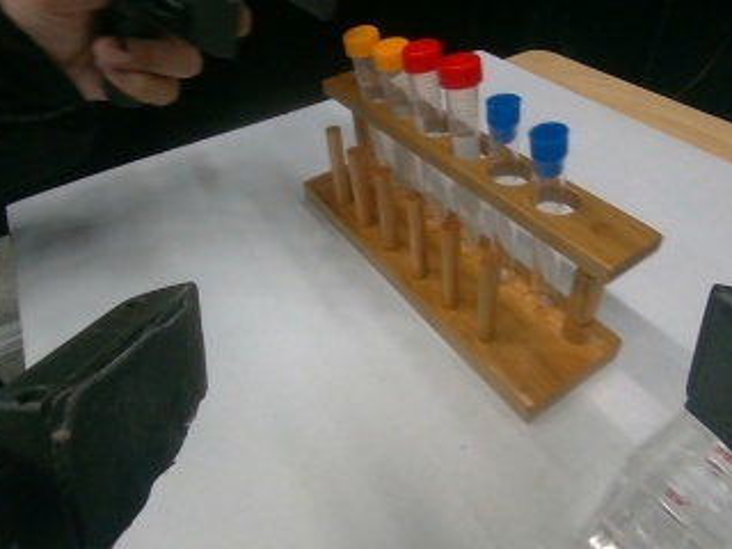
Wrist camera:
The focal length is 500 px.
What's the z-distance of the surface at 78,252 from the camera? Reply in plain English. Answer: The z-distance from the camera to the surface at 78,252 is 37.6 centimeters.
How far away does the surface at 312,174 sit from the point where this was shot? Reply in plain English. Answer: Measured from the camera, the surface at 312,174 is 41.8 centimeters away.
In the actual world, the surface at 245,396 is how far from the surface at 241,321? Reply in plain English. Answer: A straight line from the surface at 245,396 to the surface at 241,321 would be 5.5 centimeters long.
